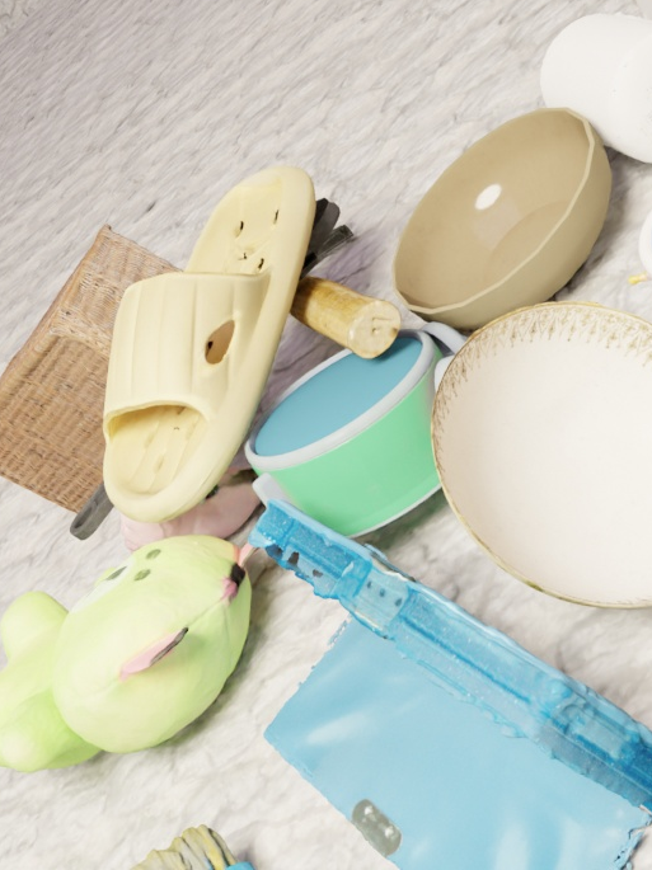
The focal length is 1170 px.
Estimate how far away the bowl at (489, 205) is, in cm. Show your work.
Edges: (411, 311), (594, 129)
Real size: about 15.6 cm
Size in pixels = sqrt((594 - 411)^2 + (311 - 129)^2) = 258 px
Depth = focal length * real size / size in pixels = 1170 * 15.6 / 258 = 70.7 cm
